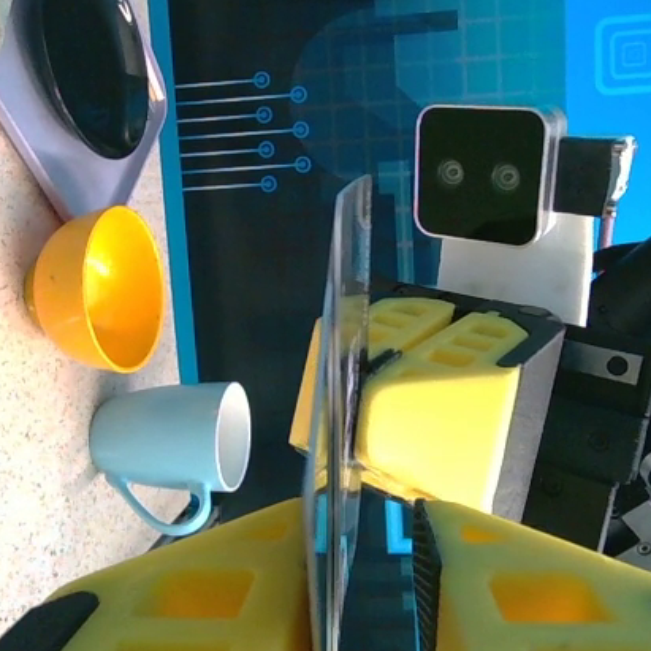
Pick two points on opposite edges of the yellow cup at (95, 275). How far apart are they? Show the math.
Real size ≈ 9.6 cm
Endpoints: (95, 213), (95, 366)
Apparent size = 366 − 213 = 153 px
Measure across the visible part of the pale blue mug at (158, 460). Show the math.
Real size ≈ 11.6 cm
Endpoints: (92, 460), (247, 460)
Apparent size = 247 − 92 = 155 px
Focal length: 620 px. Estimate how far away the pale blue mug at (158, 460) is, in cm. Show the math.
Depth = focal length × real size ÷ apparent size = 620 × 11.6 ÷ 155 = 46.4 cm
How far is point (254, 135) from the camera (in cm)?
67.1
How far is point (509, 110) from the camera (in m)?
0.181
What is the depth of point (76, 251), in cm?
36.8
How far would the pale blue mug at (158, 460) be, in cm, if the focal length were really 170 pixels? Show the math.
Depth = focal length × real size ÷ apparent size = 170 × 11.6 ÷ 155 = 12.7 cm
